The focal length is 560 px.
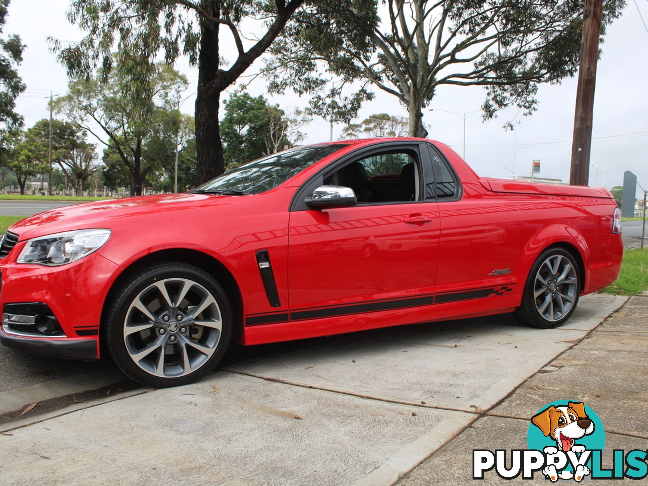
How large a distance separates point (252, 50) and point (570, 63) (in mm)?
12424

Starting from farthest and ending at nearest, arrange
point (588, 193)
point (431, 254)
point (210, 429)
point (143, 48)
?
point (143, 48), point (588, 193), point (431, 254), point (210, 429)

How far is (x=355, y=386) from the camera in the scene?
10.7 ft

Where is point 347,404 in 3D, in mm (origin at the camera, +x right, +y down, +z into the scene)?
(123, 847, 2952)

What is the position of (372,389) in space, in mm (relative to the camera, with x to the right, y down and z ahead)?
(272, 833, 3189)

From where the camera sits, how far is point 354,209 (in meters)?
3.75

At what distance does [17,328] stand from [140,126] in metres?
12.9

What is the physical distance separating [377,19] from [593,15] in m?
10.1

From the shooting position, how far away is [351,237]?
366 cm

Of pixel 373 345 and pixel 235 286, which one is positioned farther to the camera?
pixel 373 345

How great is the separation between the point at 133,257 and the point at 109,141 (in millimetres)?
56546

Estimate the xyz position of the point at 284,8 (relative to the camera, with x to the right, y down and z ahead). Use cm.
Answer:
(-89, -526, 1260)

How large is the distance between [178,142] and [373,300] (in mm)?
47746

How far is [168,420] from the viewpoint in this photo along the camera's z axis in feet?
9.00

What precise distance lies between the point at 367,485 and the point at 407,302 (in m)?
1.97

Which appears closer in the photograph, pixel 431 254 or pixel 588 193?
pixel 431 254

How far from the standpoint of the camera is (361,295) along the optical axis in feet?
12.3

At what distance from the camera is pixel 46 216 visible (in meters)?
3.48

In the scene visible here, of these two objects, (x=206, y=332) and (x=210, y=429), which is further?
(x=206, y=332)

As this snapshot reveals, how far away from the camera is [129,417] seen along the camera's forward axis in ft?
9.11

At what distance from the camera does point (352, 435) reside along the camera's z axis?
255 cm

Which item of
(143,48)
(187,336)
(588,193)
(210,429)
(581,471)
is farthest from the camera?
(143,48)

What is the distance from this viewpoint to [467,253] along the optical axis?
13.8ft
